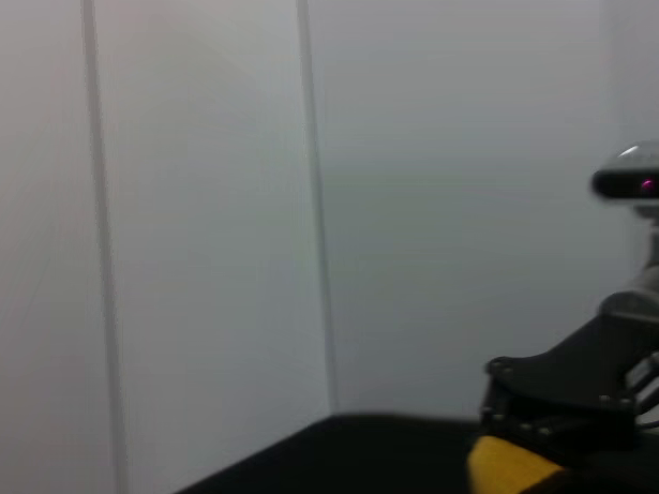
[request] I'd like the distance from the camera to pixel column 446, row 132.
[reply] 90.3cm
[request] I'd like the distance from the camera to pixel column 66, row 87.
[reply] 59.5cm
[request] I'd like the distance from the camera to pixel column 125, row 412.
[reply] 62.4cm
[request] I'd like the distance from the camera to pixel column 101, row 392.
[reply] 60.3cm
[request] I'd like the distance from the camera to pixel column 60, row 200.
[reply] 58.4cm
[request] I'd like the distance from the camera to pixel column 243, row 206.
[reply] 82.3cm
